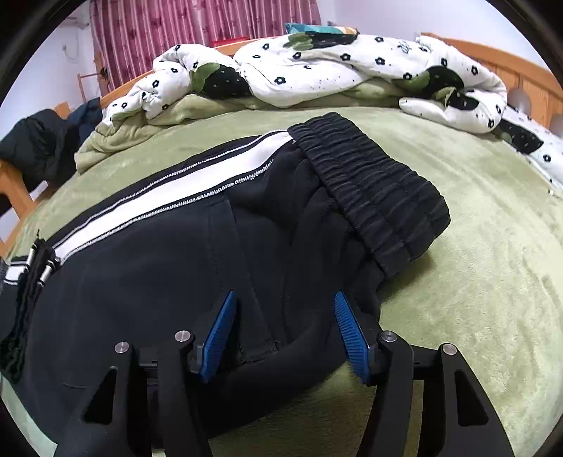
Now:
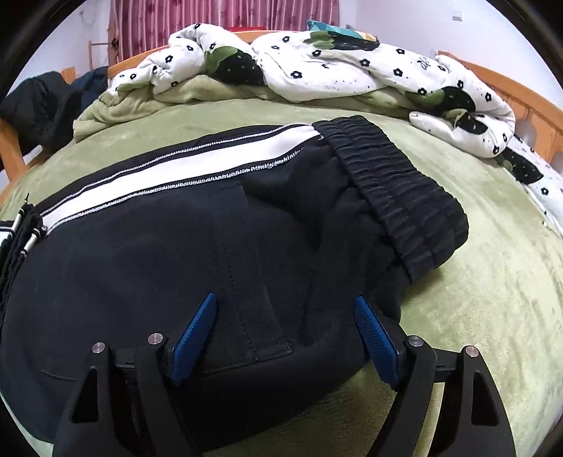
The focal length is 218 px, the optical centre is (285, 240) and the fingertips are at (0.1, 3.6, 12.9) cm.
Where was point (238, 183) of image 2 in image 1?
[224, 198]
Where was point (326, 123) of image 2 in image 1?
[299, 126]
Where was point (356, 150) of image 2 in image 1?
[326, 149]
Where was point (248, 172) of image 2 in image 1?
[232, 186]
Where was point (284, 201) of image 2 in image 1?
[266, 209]
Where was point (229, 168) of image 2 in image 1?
[216, 184]
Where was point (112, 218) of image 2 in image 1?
[117, 243]
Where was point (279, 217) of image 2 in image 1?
[264, 225]
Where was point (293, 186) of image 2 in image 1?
[272, 193]
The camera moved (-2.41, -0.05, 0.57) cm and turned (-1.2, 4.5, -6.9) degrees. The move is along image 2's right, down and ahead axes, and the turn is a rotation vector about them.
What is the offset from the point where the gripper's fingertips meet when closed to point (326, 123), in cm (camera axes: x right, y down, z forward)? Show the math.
Match in image 1: (299, 126)
Lens distortion: too large to triangulate
Estimated depth ≈ 16.9 cm
Right of the camera ≈ 3.6 cm
Down from the camera ≈ -10.3 cm
From the fingertips = (right, down, depth) - fingertips = (3.6, -10.3, 16.9) - (0.1, 3.6, 12.9) = (3.5, -13.9, 4.0) cm
Would the fingertips close on that exact spot? no
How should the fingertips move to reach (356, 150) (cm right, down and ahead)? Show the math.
Match in image 1: (326, 149)
Lens distortion: too large to triangulate
Estimated depth ≈ 14.2 cm
Right of the camera ≈ 5.2 cm
Down from the camera ≈ -6.5 cm
From the fingertips = (right, down, depth) - fingertips = (5.2, -6.5, 14.2) - (0.1, 3.6, 12.9) = (5.1, -10.1, 1.3) cm
Would the fingertips close on that exact spot? no
